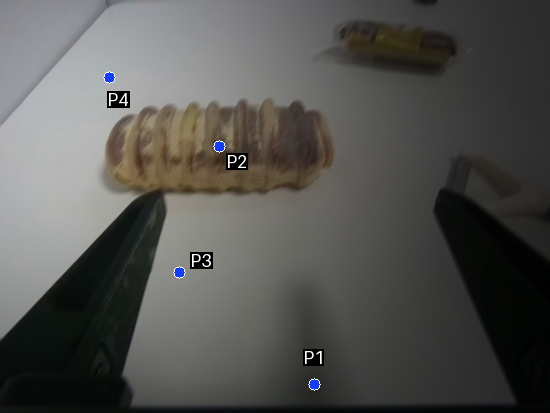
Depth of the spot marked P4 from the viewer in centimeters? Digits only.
41.6
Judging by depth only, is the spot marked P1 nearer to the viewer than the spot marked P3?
Yes
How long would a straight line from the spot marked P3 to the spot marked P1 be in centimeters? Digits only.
11.3
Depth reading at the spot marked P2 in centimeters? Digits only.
26.4
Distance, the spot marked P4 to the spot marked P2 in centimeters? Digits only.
23.6
